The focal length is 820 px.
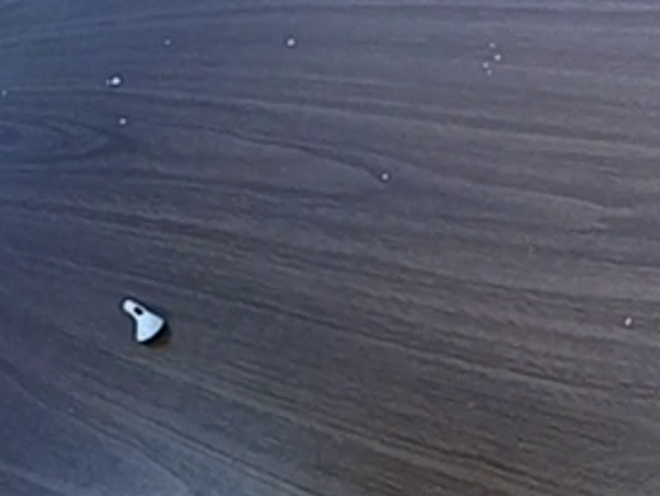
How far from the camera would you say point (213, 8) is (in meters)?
0.590

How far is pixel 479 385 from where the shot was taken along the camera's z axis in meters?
0.319

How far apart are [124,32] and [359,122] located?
10.37 inches

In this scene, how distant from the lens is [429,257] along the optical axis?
37.0 centimetres

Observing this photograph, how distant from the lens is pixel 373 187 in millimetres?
410

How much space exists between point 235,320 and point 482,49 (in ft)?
0.684

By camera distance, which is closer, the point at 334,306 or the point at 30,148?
the point at 334,306

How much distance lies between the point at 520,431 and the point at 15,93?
500 millimetres

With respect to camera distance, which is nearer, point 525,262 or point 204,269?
point 525,262

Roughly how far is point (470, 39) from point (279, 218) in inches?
6.20

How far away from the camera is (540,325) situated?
32.7 cm

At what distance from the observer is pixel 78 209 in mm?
487

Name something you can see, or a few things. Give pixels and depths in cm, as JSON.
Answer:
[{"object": "table", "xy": [620, 206], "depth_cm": 35.1}]

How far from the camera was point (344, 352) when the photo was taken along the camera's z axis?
35.2cm

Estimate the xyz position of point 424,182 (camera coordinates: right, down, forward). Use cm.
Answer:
(4.6, -3.2, 40.1)

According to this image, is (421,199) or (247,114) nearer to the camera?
(421,199)

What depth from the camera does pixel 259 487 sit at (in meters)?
0.322

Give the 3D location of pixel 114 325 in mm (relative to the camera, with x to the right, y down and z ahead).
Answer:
(-110, 39, 410)
